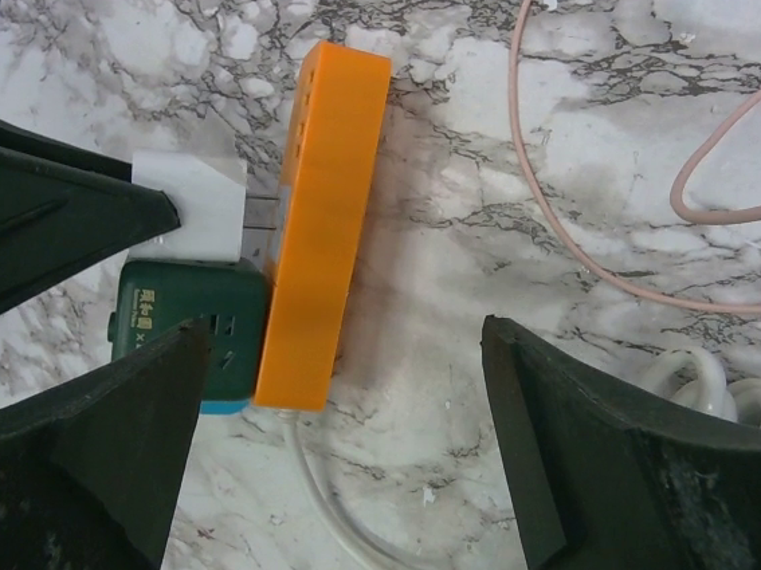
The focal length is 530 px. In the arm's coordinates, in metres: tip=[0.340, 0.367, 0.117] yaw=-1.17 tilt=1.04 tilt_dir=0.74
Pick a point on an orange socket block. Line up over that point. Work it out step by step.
Orange socket block: at (341, 97)
Where the gripper would land: (466, 321)
Offset right in the image ~ -0.032 m
Offset up in the image ~ 0.092 m
Image right, in the arm's axes = (cos(yaw), sin(yaw)) = (cos(-1.17), sin(-1.17)) = (0.390, -0.921)
Image up, in the arm's axes = (-sin(yaw), cos(yaw)) = (0.921, 0.390)
Move = offset right * image right + offset up * image up = -0.032 * (0.390, -0.921) + 0.092 * (0.921, 0.390) = (0.072, 0.065) m
Goal = tip + move = (0.340, 0.367) + (0.072, 0.065) = (0.412, 0.432) m
Length of the move = sqrt(0.072**2 + 0.065**2) = 0.097 m
Lined up before the move (within 0.02 m)? 0.097 >= 0.02, so no
